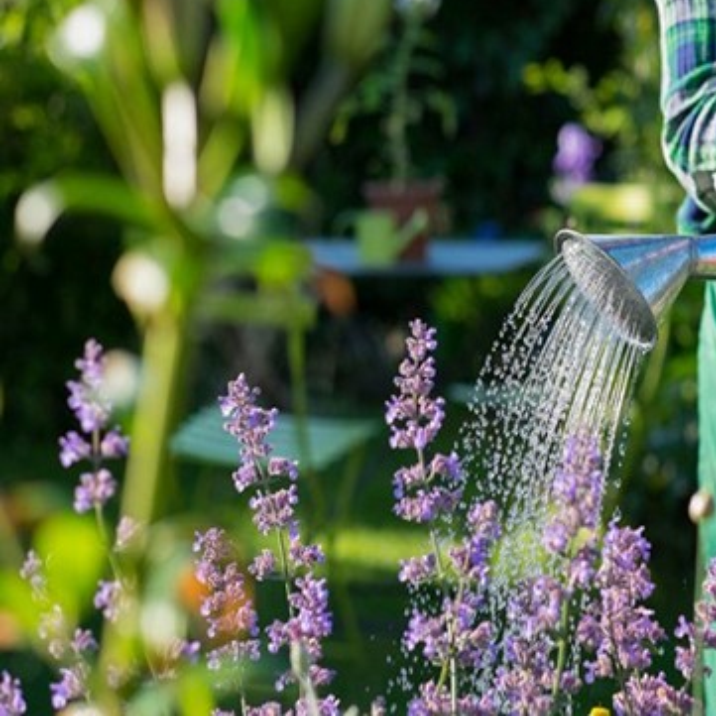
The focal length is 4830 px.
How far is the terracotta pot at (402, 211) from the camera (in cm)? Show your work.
Opposite edges: (411, 180), (411, 263)
Real span ≈ 16.5 cm
Apparent span = 263 − 180 = 83 px
Distance from the camera = focal length × real span ÷ apparent span = 4830 × 16.5 ÷ 83 = 960.2 cm
